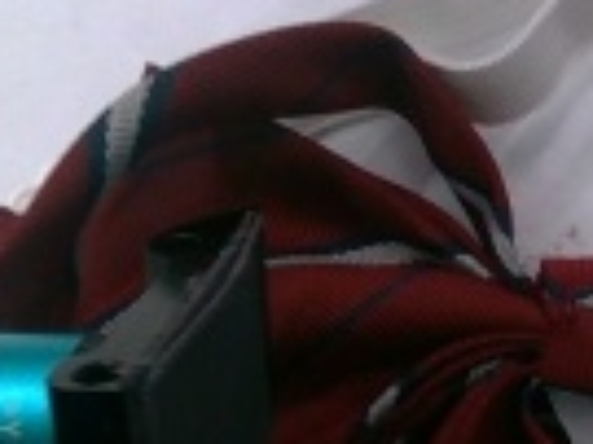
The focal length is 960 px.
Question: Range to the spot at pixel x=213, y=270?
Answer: 85 mm

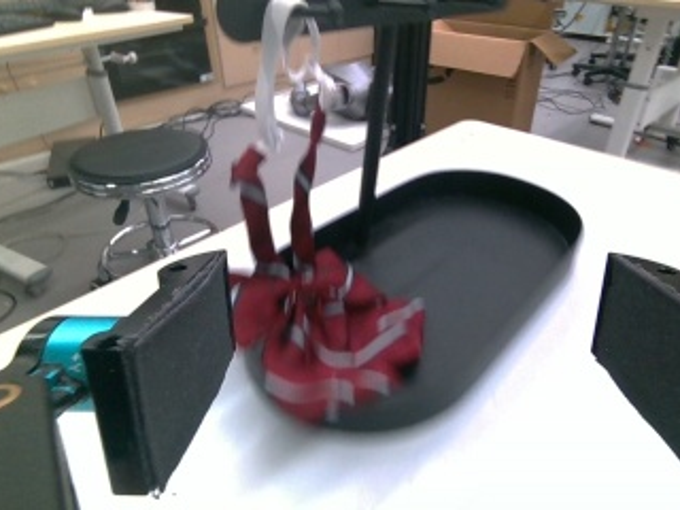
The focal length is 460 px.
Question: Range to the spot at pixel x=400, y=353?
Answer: 269 mm

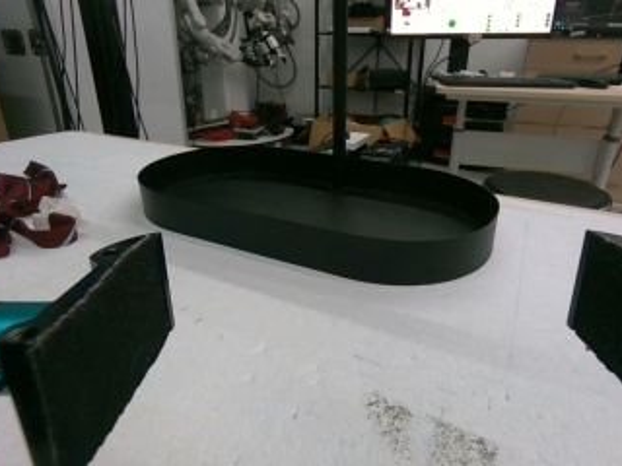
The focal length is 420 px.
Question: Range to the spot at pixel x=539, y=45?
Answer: 2069 mm

